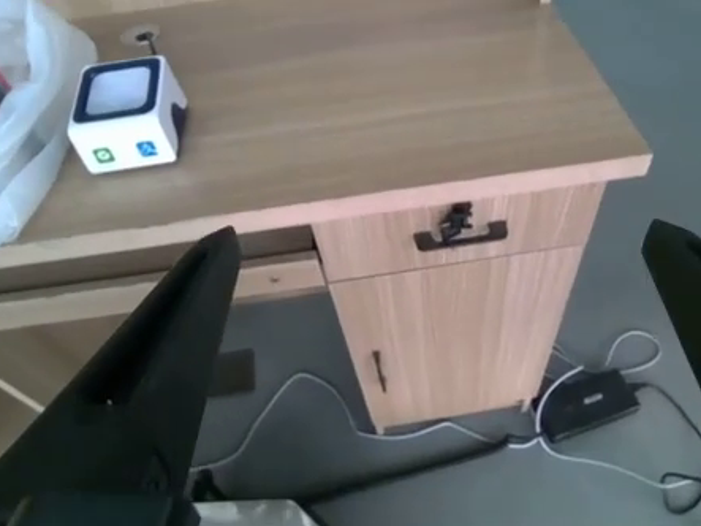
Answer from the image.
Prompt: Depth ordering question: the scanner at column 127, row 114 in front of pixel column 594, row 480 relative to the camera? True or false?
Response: true

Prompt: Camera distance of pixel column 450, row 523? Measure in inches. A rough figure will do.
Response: Estimated at 39 in.

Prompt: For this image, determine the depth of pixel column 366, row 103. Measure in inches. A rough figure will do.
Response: It's roughly 22 in from the lens.

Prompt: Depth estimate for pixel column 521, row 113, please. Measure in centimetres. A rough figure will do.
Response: Looks like 54 cm.

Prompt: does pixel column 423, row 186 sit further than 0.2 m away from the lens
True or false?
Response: true

